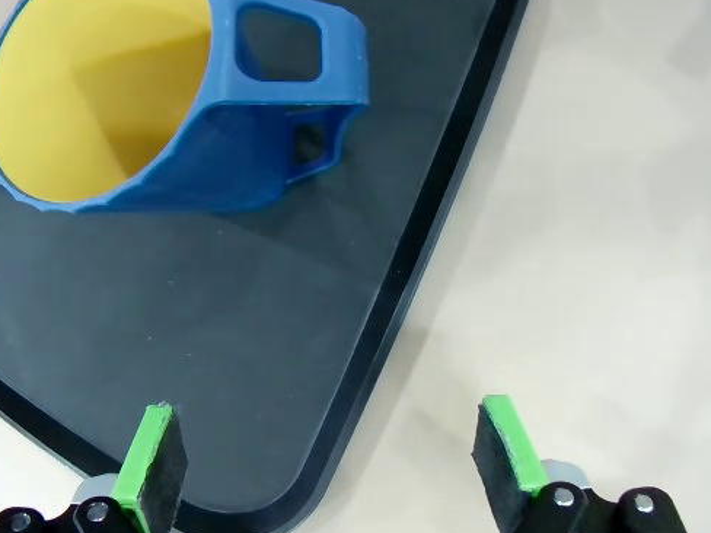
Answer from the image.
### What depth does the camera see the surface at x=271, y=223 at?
approx. 23.0 centimeters

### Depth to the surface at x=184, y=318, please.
approx. 23.5 centimeters

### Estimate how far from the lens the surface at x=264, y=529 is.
approx. 21.9 centimeters

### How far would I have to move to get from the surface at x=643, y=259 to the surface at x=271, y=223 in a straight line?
approx. 16.7 centimeters

